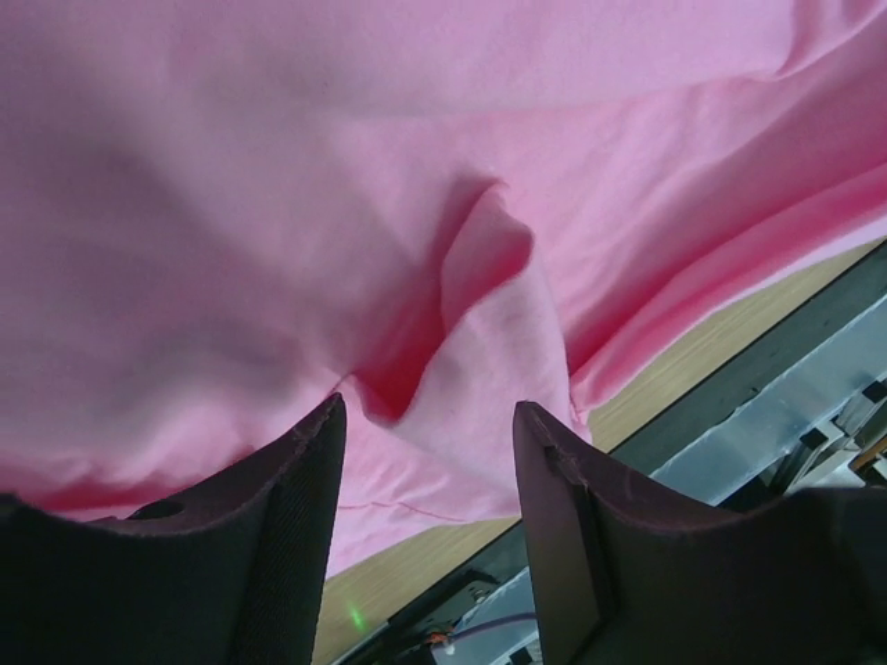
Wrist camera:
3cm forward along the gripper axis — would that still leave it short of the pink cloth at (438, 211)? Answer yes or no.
yes

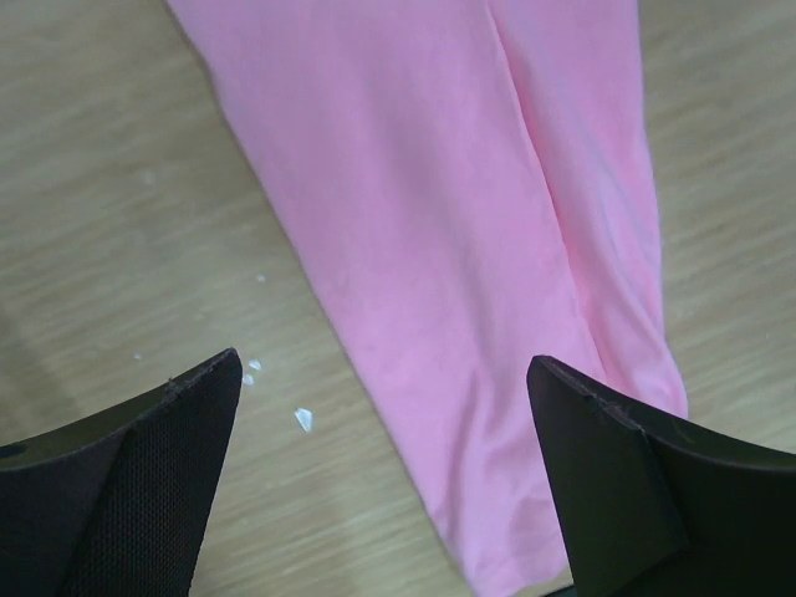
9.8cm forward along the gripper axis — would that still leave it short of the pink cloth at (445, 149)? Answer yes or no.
yes

